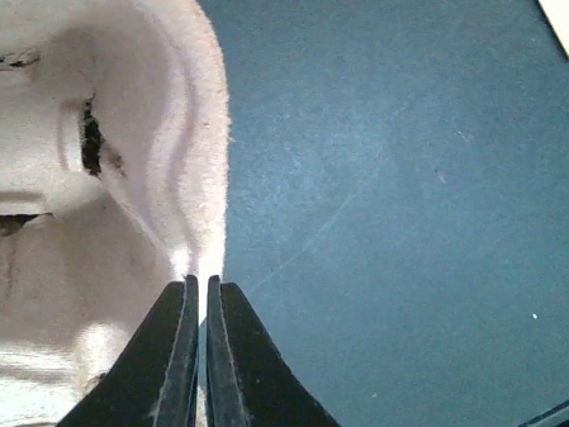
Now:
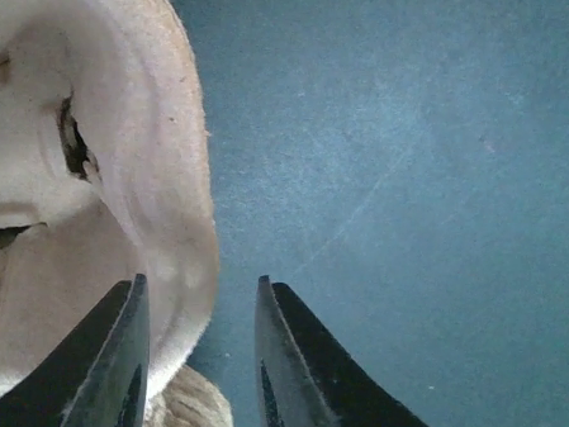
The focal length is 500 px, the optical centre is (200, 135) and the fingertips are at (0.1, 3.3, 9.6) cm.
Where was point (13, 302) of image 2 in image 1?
[24, 283]
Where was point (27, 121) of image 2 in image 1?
[49, 116]
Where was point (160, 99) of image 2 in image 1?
[197, 106]
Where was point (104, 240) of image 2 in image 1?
[107, 233]
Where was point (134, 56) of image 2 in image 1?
[180, 67]
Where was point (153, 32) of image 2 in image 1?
[201, 49]
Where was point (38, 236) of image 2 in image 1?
[45, 225]
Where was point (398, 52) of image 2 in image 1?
[373, 87]
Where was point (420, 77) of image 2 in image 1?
[389, 111]
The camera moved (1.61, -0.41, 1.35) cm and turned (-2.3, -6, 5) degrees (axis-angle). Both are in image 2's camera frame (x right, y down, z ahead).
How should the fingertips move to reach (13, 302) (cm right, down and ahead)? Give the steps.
Same point in image 1: (24, 283)
Lens distortion: small
With the camera's turn undone = (24, 283) rotated by (2.3, 6, -5) degrees = (95, 269)
Shift in x = 95 − 13 = 82 px
Pixels from centre = 95 − 200 = -105 px
Depth = (focal length × move right − pixels from centre × move ahead) ÷ shift = (500 × 1.61 − (-105) × 1.35) ÷ 82 = (805 − (-141.75)) ÷ 82 = 946.75 ÷ 82 = 11.5 cm
Right of the camera = (x − centre x) × depth ÷ focal length = (13 − 200) × 11.5 ÷ 500 = -4.3 cm
Down from the camera = (y − centre y) × depth ÷ focal length = (302 − 135) × 11.5 ÷ 500 = 3.8 cm
From the fingertips = (right, down, depth) − fingertips = (-4.3, 3.8, 11.5) − (0.1, 3.3, 9.6) = (-4.4, 0.5, 1.9) cm
If I closed now, would that point be between the fingertips? maybe
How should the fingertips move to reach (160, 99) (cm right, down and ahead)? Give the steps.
Same point in image 1: (197, 106)
Lens distortion: small
With the camera's turn undone = (197, 106) rotated by (2.3, 6, -5) degrees = (246, 84)
Shift in x = 246 − 160 = 86 px
Pixels from centre = 246 − 200 = 46 px
Depth = (focal length × move right − pixels from centre × move ahead) ÷ shift = (500 × 1.61 − 46 × 1.35) ÷ 86 = (805 − 62.1) ÷ 86 = 742.9 ÷ 86 = 8.6 cm
Right of the camera = (x − centre x) × depth ÷ focal length = (160 − 200) × 8.6 ÷ 500 = -0.7 cm
Down from the camera = (y − centre y) × depth ÷ focal length = (99 − 135) × 8.6 ÷ 500 = -0.6 cm
From the fingertips = (right, down, depth) − fingertips = (-0.7, -0.6, 8.6) − (0.1, 3.3, 9.6) = (-0.8, -3.9, -1.0) cm
If I closed now, would that point be between the fingertips? no
